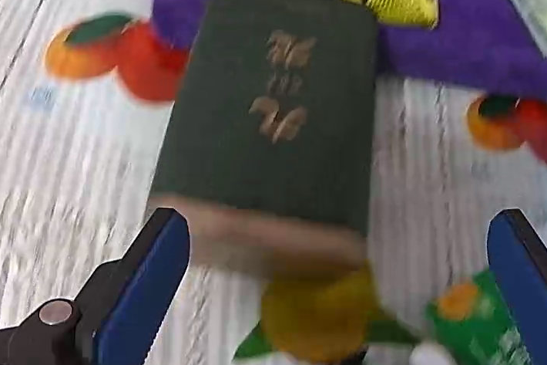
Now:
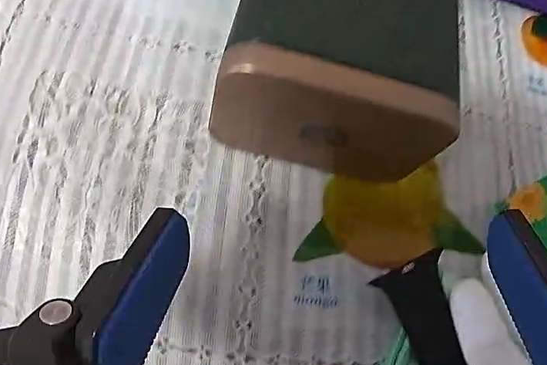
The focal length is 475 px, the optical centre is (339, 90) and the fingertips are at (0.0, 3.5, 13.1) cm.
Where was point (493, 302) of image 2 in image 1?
out of view
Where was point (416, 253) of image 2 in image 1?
[349, 349]
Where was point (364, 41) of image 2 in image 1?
[271, 185]
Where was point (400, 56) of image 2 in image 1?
[305, 197]
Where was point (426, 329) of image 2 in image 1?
out of view
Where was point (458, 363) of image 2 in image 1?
out of view
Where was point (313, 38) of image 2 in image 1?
[222, 186]
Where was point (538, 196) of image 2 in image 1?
[469, 293]
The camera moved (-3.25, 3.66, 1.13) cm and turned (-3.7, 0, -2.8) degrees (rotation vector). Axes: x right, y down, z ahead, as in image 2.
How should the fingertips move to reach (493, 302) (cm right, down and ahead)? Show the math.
Match in image 1: out of view, so can't triangulate
Depth ≈ 16.2 cm
Right of the camera ≈ 5.9 cm
Down from the camera ≈ 8.1 cm
From the fingertips = (right, down, depth) - fingertips = (5.9, 8.1, 16.2) - (0.0, 3.5, 13.1) = (5.9, 4.6, 3.1) cm
Would the fingertips close on that exact spot? no
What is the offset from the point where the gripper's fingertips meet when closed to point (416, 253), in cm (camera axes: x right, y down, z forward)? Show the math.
Match in image 1: (349, 349)
Lens distortion: significant, but it mostly cancels in the depth
With the camera's turn undone = (349, 349) rotated by (3.7, 0, 2.8) degrees = (337, 311)
Parallax in x = 337 - 416 = -79 px
Pixels from centre = 337 - 339 = -2 px
Depth = (focal length × move right - pixels from centre × move ahead) / parallax = (475 × (-3.25) - (-2) × 1.13) / (-79) = (-1543.75 - (-2.26)) / (-79) = -1541.49 / (-79) = 19.5 cm
Right of the camera ≈ 3.3 cm
Down from the camera ≈ 7.0 cm
From the fingertips = (right, down, depth) - fingertips = (3.3, 7.0, 19.5) - (0.0, 3.5, 13.1) = (3.3, 3.5, 6.4) cm
Would the fingertips close on that exact spot? no
